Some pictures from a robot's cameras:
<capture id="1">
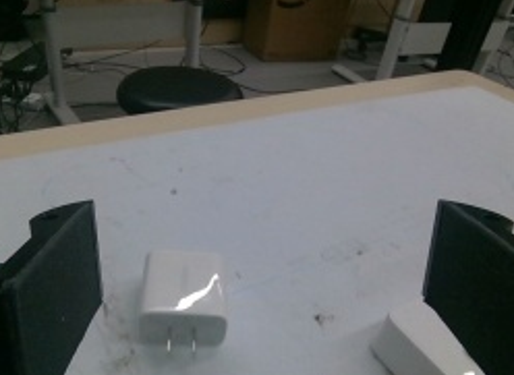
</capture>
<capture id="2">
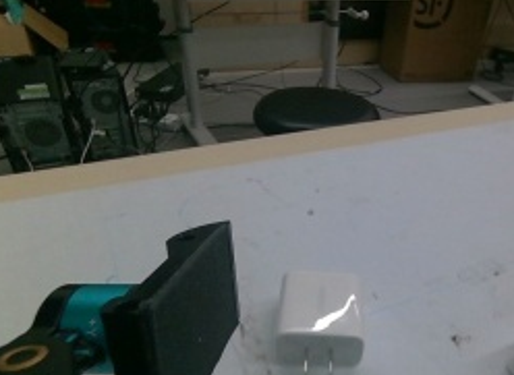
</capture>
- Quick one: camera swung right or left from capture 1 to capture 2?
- Left.
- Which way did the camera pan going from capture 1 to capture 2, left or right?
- Left.
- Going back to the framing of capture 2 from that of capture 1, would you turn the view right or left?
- Left.
